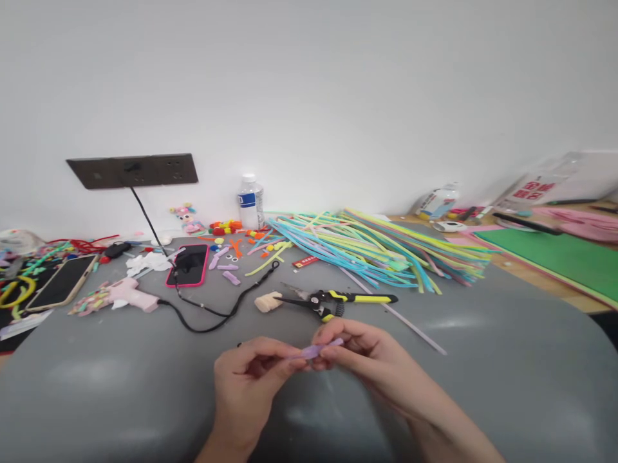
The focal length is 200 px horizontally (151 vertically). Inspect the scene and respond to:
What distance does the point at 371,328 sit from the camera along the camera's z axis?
0.239 metres

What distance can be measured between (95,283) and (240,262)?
311mm

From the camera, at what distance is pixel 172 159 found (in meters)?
0.359

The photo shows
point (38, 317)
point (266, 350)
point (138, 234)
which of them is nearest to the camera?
point (266, 350)

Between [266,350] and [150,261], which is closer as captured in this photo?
[266,350]

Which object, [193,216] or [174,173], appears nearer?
[174,173]

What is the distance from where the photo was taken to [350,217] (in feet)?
1.951

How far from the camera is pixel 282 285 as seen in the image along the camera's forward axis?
36.5cm

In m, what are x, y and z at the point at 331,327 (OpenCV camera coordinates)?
(0.021, 0.133, 0.226)

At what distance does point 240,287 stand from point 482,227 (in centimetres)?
67.8

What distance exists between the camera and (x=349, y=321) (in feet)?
0.779

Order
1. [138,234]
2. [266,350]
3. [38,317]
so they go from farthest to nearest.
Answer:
[138,234], [38,317], [266,350]

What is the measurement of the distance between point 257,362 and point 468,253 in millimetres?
414

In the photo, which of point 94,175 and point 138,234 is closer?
point 94,175

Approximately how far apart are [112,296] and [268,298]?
0.918 feet

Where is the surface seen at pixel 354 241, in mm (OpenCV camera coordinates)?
(89, 29, 479)

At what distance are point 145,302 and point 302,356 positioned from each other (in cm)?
28.0

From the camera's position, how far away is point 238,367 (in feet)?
0.597

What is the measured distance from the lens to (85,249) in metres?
0.378

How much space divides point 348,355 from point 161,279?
0.352 m

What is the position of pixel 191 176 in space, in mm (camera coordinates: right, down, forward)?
(-262, -168, 402)

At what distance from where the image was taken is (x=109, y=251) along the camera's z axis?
1.217 ft

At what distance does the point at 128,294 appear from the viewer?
0.278m
